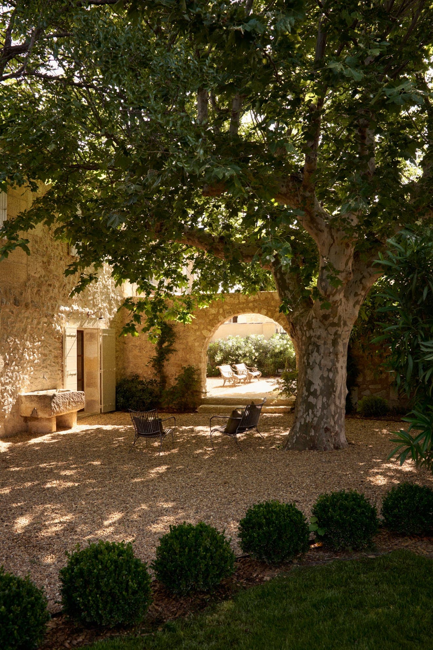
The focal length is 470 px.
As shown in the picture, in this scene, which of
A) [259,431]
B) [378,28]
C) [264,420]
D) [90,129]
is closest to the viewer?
[378,28]

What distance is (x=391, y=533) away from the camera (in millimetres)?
3922

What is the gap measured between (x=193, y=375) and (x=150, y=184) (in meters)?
7.52

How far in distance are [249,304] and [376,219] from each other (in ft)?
20.3

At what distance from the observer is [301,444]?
6.86 meters

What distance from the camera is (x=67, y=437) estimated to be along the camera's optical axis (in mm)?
8656

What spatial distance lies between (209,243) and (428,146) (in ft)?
10.7

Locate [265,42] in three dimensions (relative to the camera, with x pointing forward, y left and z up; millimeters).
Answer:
(3844, -402, 2311)

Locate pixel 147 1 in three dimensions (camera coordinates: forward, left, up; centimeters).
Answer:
(364, 53, 250)

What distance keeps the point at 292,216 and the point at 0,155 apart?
3.42 meters

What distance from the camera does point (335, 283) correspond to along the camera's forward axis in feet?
19.3

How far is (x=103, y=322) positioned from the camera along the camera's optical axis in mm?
11430

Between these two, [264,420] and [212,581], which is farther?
[264,420]

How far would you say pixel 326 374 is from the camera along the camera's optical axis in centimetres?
680

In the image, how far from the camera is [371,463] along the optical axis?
20.4ft

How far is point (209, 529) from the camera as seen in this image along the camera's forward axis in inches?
125

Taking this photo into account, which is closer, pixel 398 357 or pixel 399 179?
pixel 398 357

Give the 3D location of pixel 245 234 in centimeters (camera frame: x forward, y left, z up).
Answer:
(910, -57, 176)

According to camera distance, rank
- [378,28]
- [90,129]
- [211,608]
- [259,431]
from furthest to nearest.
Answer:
[259,431] → [90,129] → [378,28] → [211,608]

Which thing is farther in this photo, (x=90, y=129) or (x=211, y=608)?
(x=90, y=129)

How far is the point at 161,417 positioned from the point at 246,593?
26.2ft

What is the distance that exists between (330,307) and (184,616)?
4553 mm

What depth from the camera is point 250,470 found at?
6047 mm
